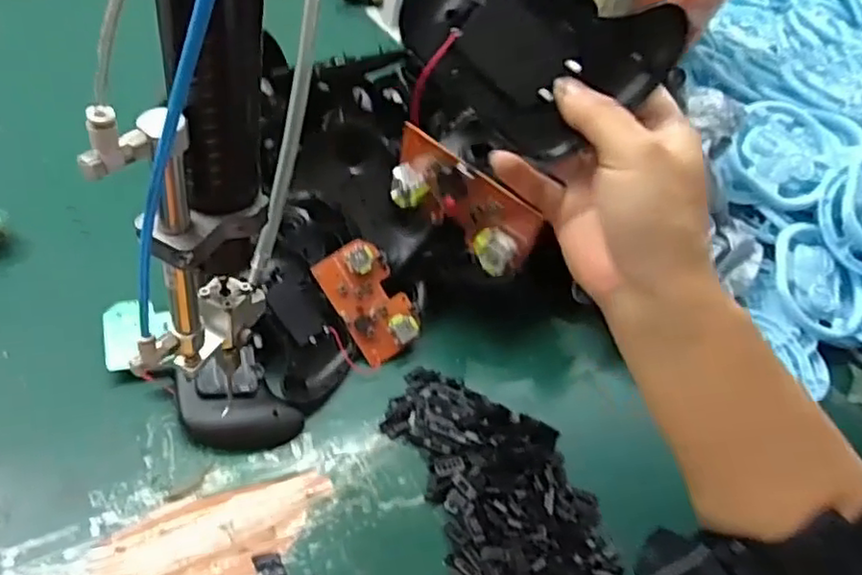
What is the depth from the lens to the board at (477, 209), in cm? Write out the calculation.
Edge pixels: (399, 156), (530, 253)
Actual size parallel to the image plane ≈ 9.0 cm
Size in pixels = sqrt((530 - 399)^2 + (253 - 156)^2) = 163 px
Focal length ≈ 640 px
Depth = focal length * actual size / size in pixels = 640 * 9.0 / 163 = 35.3 cm
